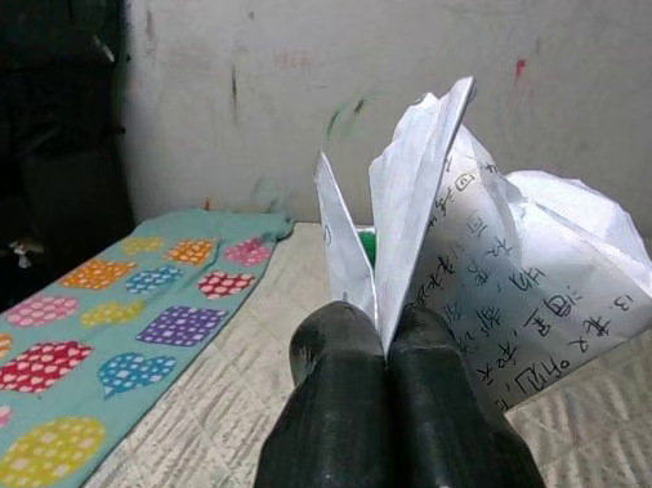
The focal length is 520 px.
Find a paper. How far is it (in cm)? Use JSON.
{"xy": [534, 267], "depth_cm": 10.3}
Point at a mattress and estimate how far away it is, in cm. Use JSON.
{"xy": [634, 438], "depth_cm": 65.1}
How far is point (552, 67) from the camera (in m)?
1.144
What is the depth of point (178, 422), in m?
0.722
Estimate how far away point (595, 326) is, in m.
0.098
